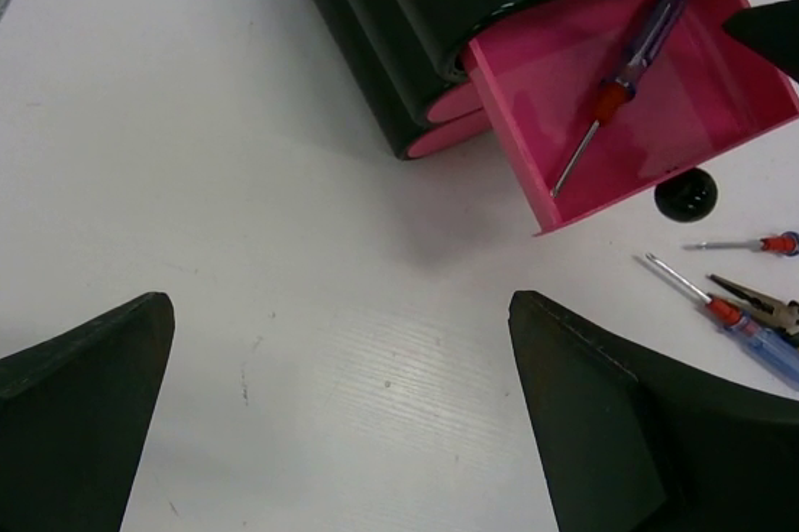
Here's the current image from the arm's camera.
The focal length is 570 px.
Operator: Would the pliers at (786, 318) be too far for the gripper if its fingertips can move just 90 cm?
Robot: nope
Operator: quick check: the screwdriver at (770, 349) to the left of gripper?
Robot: nope
